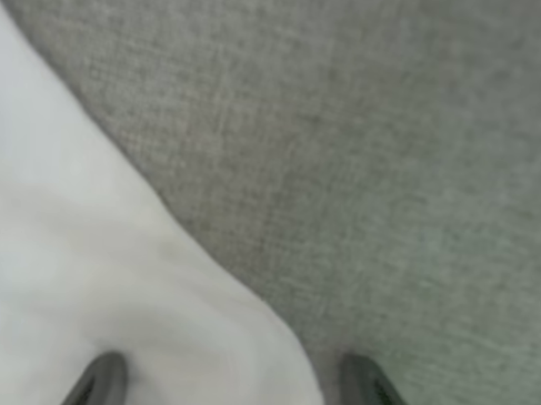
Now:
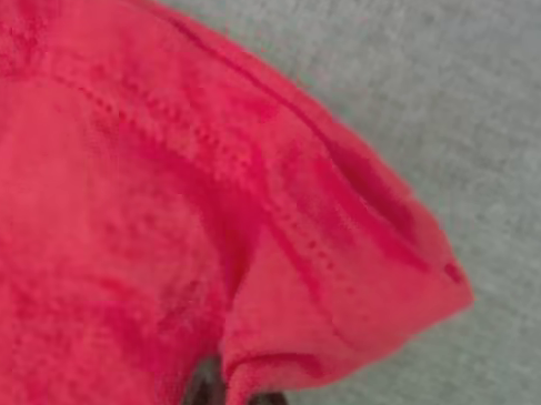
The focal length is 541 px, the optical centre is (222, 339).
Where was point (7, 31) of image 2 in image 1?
out of view
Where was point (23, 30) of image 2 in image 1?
out of view
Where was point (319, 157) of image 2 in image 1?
moved
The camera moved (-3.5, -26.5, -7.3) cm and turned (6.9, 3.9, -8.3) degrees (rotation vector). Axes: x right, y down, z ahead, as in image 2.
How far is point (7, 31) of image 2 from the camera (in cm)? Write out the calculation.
Same point in image 1: out of view, so can't triangulate
Depth by eye ≈ 9.6 cm
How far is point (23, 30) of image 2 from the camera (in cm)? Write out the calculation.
Same point in image 1: out of view, so can't triangulate
Depth by eye ≈ 9.6 cm
